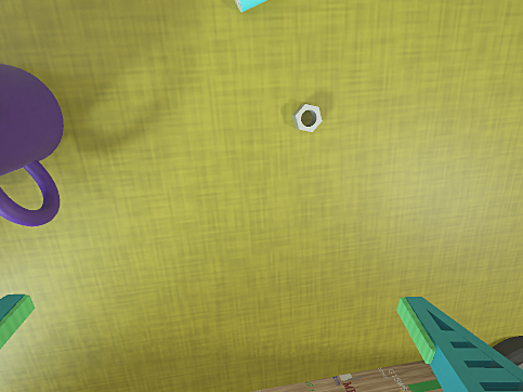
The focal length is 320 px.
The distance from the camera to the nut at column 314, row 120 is 26.2 centimeters.
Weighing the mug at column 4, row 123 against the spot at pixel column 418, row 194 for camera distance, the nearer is the mug at column 4, row 123.
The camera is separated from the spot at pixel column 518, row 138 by 30.8 centimeters.
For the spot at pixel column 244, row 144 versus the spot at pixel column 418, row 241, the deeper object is the spot at pixel column 418, row 241.
